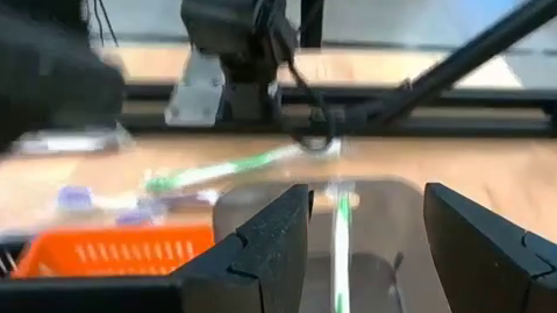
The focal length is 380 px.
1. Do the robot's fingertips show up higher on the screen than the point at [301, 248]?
Yes.
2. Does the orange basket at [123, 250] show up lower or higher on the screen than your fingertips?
Lower.
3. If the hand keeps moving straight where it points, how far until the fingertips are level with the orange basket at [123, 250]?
About 4.3 in.
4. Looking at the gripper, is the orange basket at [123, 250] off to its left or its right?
Left.
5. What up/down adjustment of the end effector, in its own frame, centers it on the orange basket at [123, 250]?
4.1 in down.
